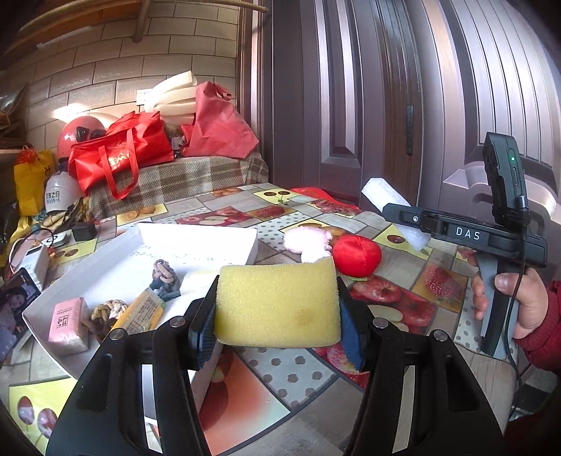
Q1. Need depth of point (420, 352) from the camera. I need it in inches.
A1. 2.4

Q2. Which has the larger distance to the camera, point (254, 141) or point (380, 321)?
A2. point (254, 141)

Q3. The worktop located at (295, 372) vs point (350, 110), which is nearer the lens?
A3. worktop located at (295, 372)

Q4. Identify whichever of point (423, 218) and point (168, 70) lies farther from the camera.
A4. point (168, 70)

